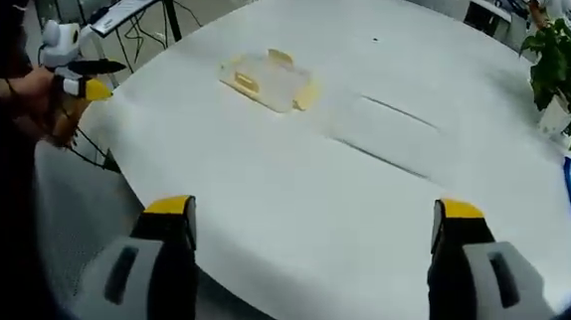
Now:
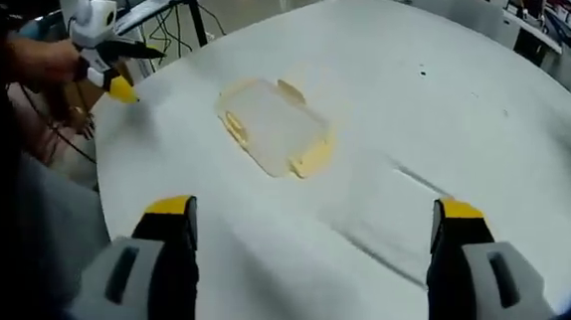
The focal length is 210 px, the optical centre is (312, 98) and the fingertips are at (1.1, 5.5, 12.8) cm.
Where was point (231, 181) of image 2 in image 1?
[249, 122]
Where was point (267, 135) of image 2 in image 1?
[271, 86]
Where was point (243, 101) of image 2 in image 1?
[246, 67]
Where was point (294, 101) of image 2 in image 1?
[283, 63]
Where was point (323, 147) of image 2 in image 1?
[309, 89]
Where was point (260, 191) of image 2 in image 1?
[273, 124]
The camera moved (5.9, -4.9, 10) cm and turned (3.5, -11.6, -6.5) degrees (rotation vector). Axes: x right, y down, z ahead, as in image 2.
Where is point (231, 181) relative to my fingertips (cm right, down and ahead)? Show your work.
Match in image 1: (249, 122)
Lens distortion: too large to triangulate
Depth ≈ 21.9 cm
Right of the camera ≈ -9.5 cm
Down from the camera ≈ 9.7 cm
Offset = (right, down, depth) − fingertips = (-9.5, 9.7, 21.9) − (1.1, 5.5, 12.8) = (-10.6, 4.2, 9.1) cm
Is that point where the fingertips would close? no
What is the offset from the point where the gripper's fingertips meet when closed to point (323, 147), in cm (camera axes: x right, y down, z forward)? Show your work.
Match in image 1: (309, 89)
Lens distortion: small
Without the rotation = (309, 89) rotated by (-3.5, 11.6, 6.5) degrees = (352, 104)
Disparity in y = 104 − 147 = -43 px
Pixels from centre = 104 − 98 = 6 px
Depth = (focal length × move down − pixels from centre × move ahead) ÷ disparity = (210 × (-4.9) − 6 × 10) ÷ (-43) = (-1029 − 60) ÷ (-43) = -1089 ÷ (-43) = 25.3 cm
Right of the camera = (x − centre x) × depth ÷ focal length = (323 − 312) × 25.3 ÷ 210 = 1.3 cm
Down from the camera = (y − centre y) × depth ÷ focal length = (147 − 98) × 25.3 ÷ 210 = 5.9 cm
Offset = (right, down, depth) − fingertips = (1.3, 5.9, 25.3) − (1.1, 5.5, 12.8) = (0.2, 0.4, 12.5) cm
Is that point where the fingertips would close? no
